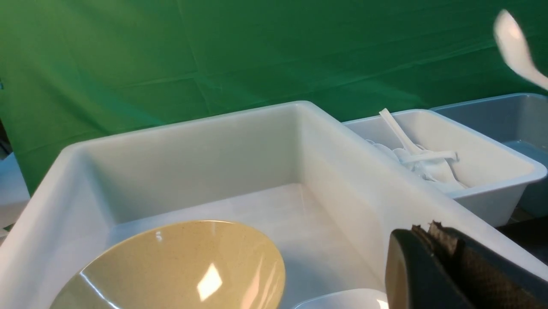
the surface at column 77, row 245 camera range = 490 millimeters.
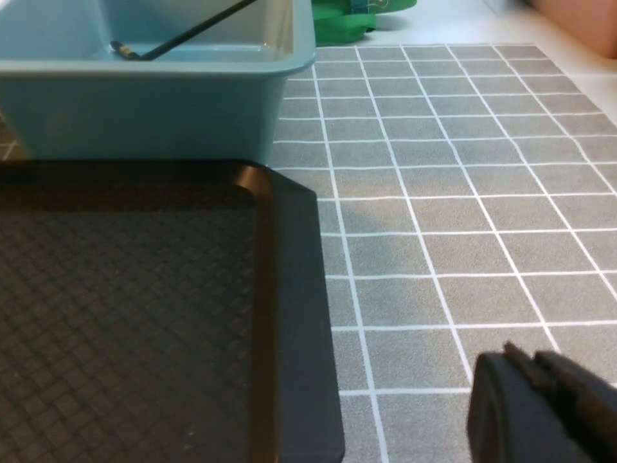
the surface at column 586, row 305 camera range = 336 millimeters.
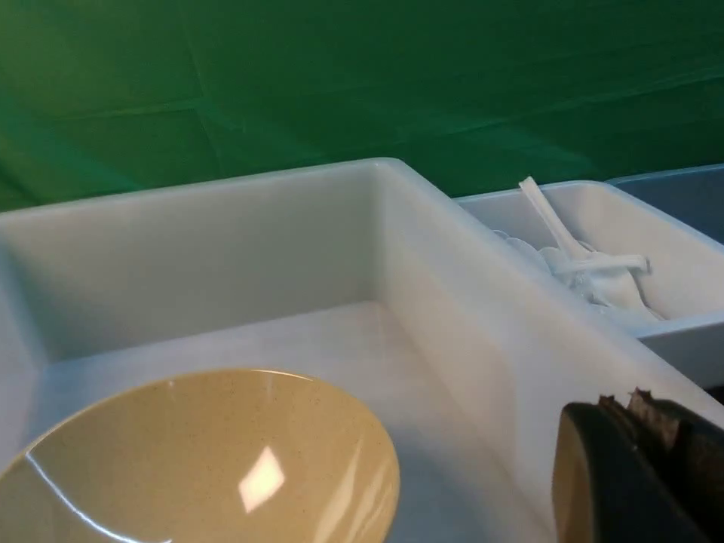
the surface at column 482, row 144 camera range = 735 millimeters.
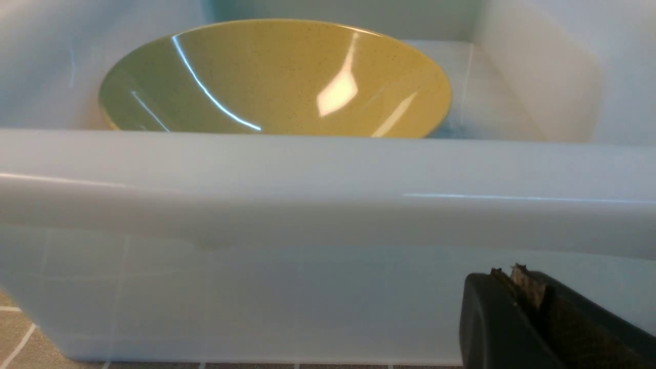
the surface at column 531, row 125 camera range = 437 millimeters.
